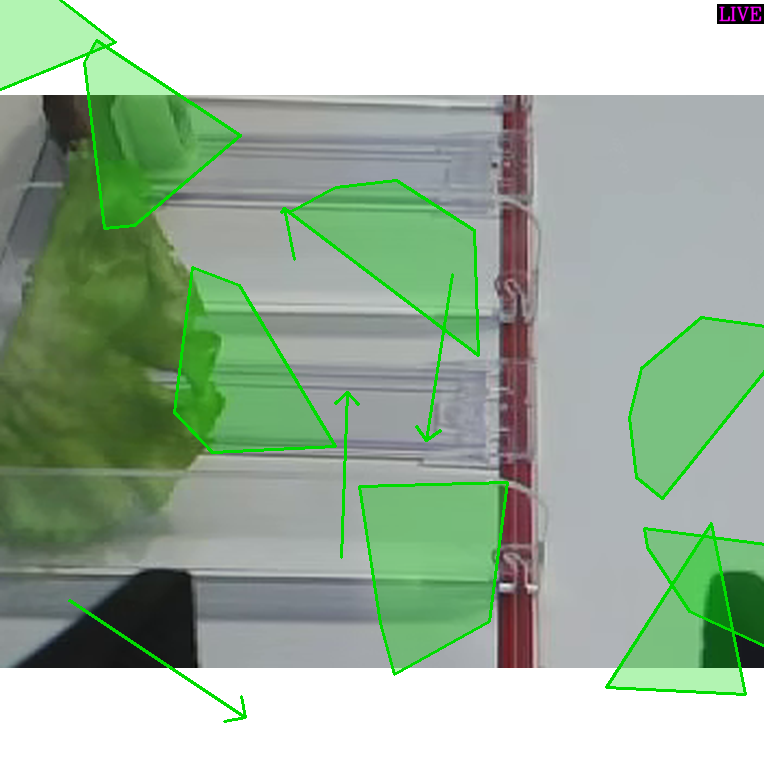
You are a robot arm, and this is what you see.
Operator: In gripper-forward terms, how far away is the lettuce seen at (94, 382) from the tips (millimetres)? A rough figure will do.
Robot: 169 mm
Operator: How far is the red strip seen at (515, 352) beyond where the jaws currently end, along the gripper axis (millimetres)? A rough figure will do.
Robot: 242 mm
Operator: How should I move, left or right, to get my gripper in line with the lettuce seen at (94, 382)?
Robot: left
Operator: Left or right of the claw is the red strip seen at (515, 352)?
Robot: right
